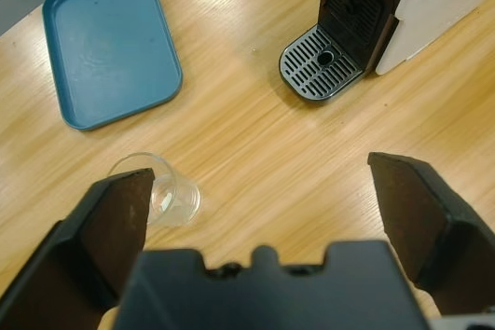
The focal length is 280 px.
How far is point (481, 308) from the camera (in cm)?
6.7
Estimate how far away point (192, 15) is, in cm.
38.5
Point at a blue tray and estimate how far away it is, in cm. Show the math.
Location: (116, 68)
Endpoints: (52, 62), (166, 25)
Size in pixels = sqrt((166 - 52)^2 + (62 - 25)^2) = 120 px
True size: about 17.0 cm
Distance from the camera = focal length * true size / size in pixels = 280 * 17.0 / 120 = 39.7 cm
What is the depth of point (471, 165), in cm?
31.6
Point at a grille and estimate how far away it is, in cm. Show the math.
Location: (317, 68)
Endpoints: (292, 42), (339, 91)
Size in pixels = sqrt((339 - 292)^2 + (91 - 42)^2) = 68 px
True size: about 8.4 cm
Distance from the camera = focal length * true size / size in pixels = 280 * 8.4 / 68 = 34.6 cm
